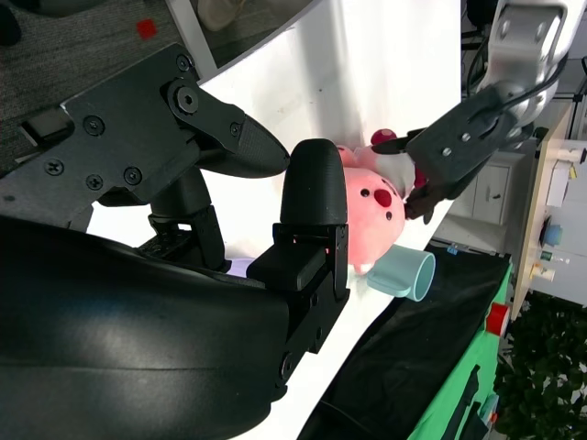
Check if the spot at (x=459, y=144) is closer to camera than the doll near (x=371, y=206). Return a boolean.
true
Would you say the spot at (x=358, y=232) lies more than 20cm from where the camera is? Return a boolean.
true
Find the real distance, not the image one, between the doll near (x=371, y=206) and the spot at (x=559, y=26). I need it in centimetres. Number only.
22
